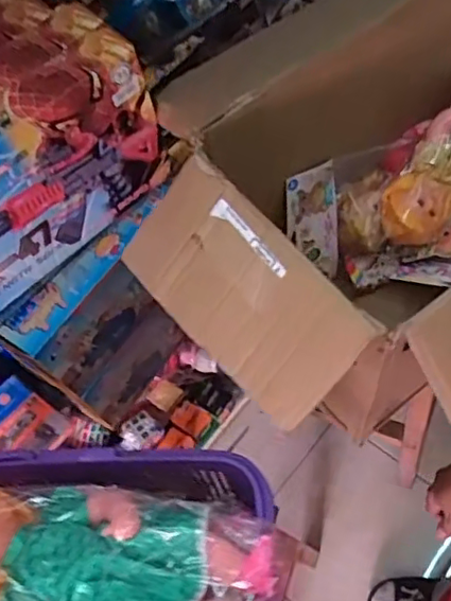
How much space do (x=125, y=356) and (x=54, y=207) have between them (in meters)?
0.278

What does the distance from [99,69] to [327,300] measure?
1.080 ft

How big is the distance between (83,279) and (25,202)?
0.409ft

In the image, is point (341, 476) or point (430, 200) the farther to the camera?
point (341, 476)

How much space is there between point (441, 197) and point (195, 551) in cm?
55.7

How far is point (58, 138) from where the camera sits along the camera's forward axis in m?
0.654

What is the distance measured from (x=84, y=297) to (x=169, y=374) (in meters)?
0.576

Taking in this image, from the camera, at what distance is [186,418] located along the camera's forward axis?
1367mm

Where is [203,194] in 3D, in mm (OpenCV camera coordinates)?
(-20, -101, 613)

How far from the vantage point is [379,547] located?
1.382m

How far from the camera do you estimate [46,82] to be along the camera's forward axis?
63.7 centimetres

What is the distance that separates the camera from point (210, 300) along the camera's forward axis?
60.0 centimetres

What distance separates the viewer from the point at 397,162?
33.85 inches

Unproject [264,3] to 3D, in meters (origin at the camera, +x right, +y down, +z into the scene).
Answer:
(0.051, -0.369, 0.797)

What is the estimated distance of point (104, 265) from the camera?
0.774 m

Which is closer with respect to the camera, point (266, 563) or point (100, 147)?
point (266, 563)

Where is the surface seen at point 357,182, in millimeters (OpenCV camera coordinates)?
(185, -164, 872)

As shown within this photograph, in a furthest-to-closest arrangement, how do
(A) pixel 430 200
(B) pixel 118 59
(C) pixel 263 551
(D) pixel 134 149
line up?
(A) pixel 430 200
(D) pixel 134 149
(B) pixel 118 59
(C) pixel 263 551

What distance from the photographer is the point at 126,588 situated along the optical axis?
20.86 inches

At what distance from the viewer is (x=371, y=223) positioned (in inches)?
33.04

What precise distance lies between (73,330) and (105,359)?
0.110 meters

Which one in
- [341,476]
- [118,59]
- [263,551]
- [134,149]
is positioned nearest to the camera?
[263,551]
